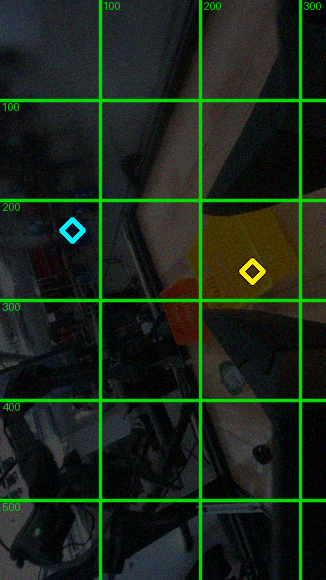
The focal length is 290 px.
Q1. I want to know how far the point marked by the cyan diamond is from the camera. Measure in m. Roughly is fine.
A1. 4.6 m.

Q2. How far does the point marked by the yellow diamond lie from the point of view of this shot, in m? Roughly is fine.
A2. 0.4 m.

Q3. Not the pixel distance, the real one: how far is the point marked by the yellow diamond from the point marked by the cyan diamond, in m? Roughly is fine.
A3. 4.6 m.

